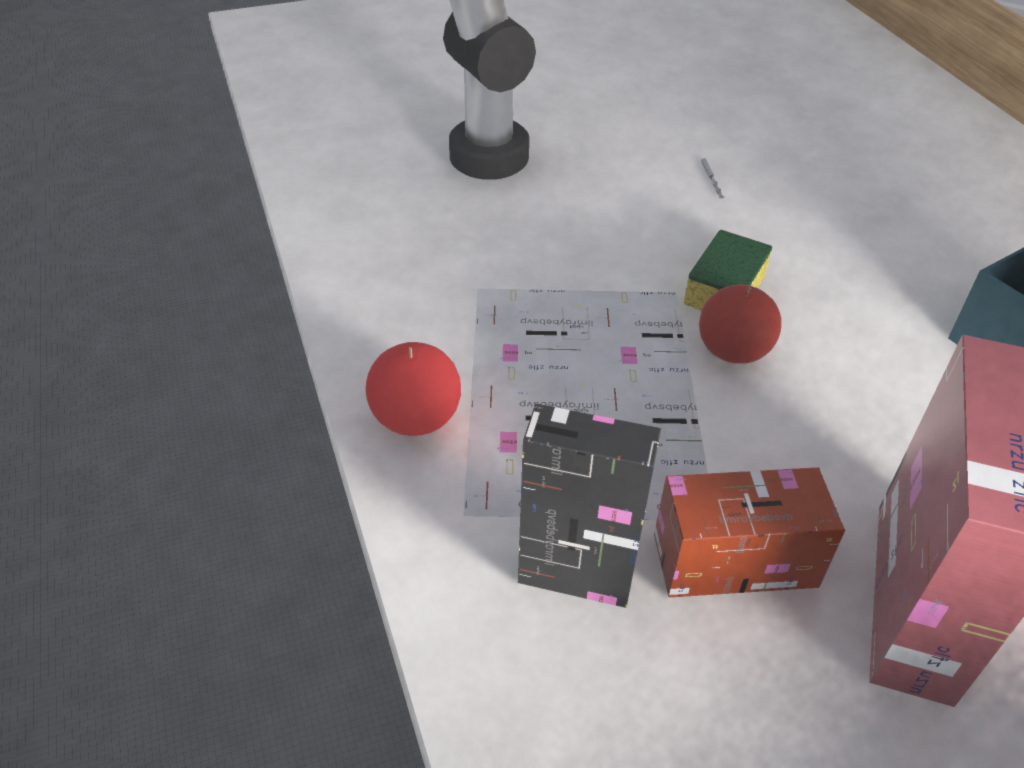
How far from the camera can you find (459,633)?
2.288 ft

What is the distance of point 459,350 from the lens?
0.916 meters

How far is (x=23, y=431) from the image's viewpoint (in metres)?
1.706

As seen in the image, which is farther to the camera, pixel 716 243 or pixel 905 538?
pixel 716 243

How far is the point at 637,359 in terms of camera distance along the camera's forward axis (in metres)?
0.910

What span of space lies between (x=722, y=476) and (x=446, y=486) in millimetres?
233

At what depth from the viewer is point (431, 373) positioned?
790 millimetres

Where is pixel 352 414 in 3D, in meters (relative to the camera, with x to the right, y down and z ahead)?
(-0.146, 0.028, 0.853)

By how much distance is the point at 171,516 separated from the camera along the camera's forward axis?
62.08 inches

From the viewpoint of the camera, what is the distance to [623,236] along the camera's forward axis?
105.3 cm

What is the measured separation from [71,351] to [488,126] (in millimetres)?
1165

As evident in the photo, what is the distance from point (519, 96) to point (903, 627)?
2.939 feet

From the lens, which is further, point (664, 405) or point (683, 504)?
point (664, 405)

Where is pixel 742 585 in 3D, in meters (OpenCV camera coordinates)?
(0.177, 0.155, 0.718)

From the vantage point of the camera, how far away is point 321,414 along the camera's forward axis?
1.748 m

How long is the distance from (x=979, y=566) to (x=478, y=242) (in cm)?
63.6
